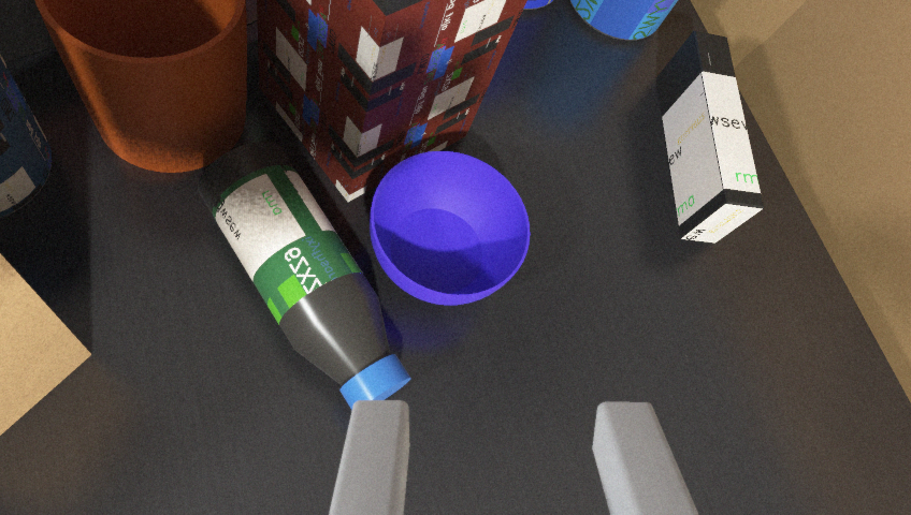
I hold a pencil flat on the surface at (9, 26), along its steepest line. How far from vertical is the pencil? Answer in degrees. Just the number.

0

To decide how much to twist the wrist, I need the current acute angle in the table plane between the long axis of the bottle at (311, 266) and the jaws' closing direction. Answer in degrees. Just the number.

55

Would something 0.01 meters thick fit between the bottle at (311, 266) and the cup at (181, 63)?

yes

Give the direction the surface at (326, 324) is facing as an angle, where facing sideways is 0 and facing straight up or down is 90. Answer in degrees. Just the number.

58

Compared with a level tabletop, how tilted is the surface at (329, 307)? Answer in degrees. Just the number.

11

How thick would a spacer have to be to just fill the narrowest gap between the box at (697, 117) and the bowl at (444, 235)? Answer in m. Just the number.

0.12

